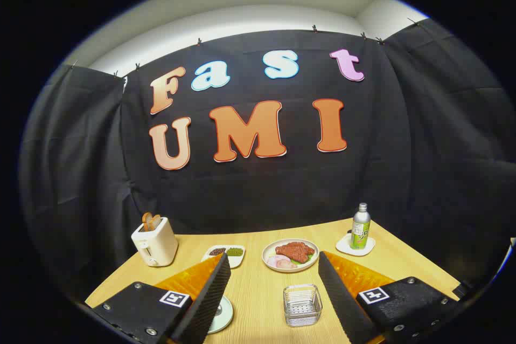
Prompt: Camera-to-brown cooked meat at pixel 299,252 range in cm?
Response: 54.9 centimetres

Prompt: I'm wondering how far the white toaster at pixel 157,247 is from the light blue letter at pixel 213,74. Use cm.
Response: 96.2 centimetres

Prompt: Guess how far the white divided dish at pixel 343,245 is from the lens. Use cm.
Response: 57.1 centimetres

